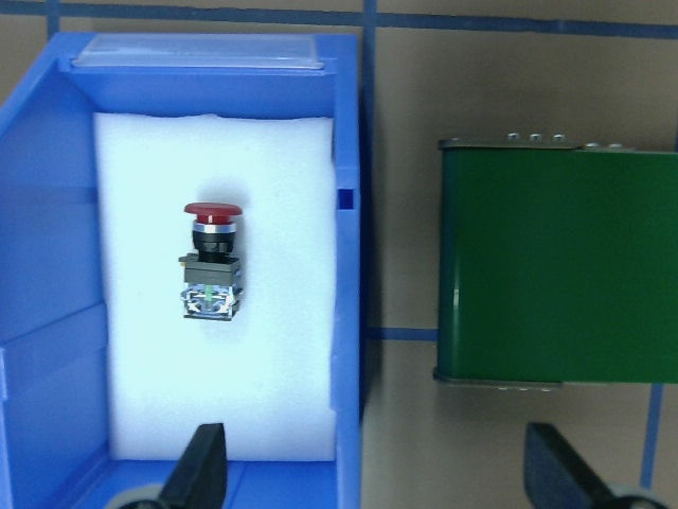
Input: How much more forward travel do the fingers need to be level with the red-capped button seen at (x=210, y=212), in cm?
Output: 16.9 centimetres
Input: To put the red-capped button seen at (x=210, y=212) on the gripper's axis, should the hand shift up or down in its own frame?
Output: Up
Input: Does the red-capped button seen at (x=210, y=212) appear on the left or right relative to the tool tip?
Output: Left
